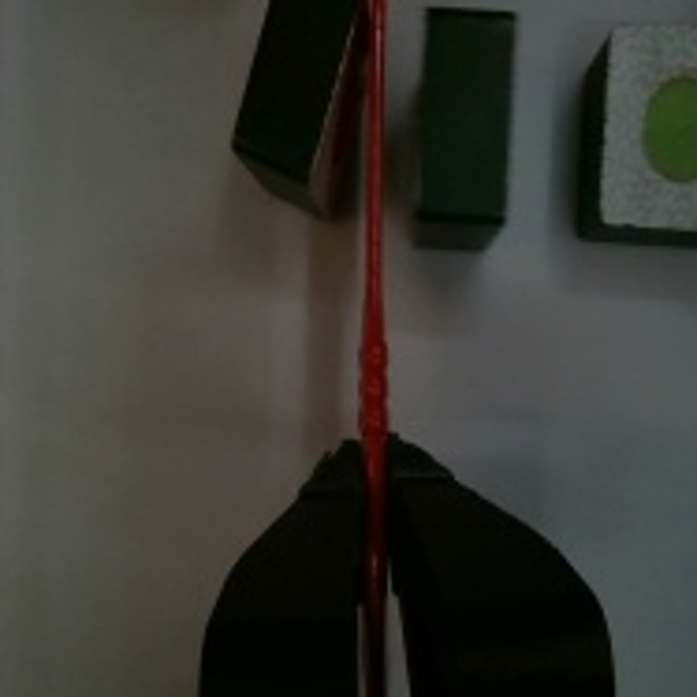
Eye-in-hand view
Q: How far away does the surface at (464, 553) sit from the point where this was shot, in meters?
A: About 0.084 m
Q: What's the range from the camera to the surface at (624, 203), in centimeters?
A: About 13.9 cm
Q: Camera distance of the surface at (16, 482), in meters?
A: About 0.185 m
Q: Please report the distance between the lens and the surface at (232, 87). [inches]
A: About 7.1 in
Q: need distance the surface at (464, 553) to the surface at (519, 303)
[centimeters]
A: About 9.8 cm
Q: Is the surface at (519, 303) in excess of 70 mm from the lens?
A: Yes
